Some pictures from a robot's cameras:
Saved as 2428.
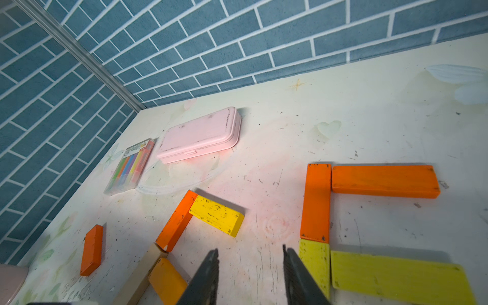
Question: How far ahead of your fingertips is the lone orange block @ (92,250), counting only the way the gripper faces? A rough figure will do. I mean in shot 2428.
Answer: I'd say 16 cm.

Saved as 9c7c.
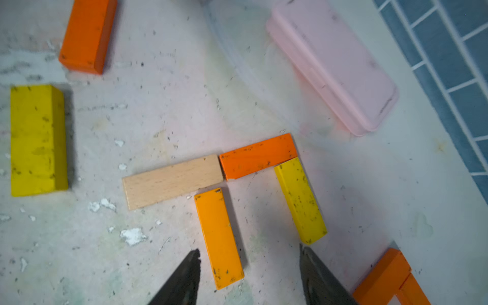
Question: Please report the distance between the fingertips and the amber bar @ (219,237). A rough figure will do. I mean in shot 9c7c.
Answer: Roughly 8 cm.

